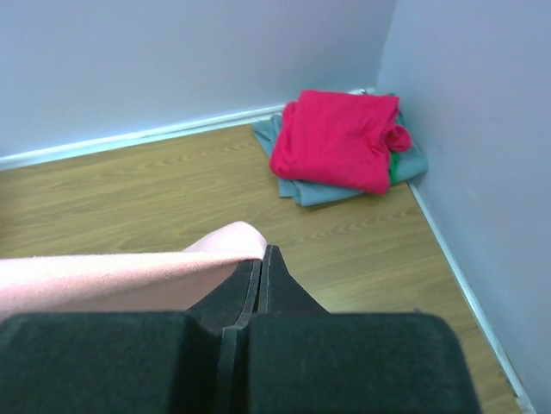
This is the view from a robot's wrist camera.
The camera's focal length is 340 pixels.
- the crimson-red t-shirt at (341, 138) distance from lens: 60 centimeters
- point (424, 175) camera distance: 66 centimeters
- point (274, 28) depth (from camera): 61 centimeters
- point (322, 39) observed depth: 66 centimeters
